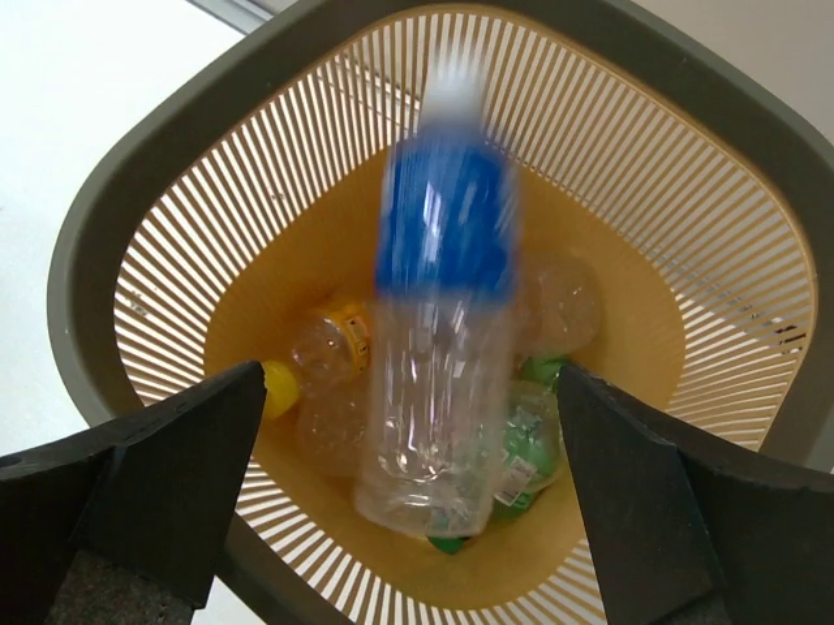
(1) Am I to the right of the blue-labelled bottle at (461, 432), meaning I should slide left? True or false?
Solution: False
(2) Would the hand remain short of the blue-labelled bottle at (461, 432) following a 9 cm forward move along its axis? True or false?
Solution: False
